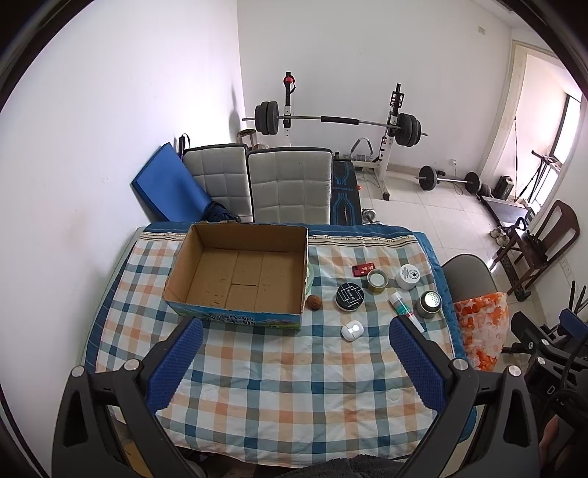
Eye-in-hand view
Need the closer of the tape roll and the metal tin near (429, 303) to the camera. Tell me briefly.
The metal tin, by the look of it.
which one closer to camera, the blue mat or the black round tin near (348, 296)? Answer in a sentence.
The black round tin sits closer.
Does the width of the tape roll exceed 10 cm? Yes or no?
No.
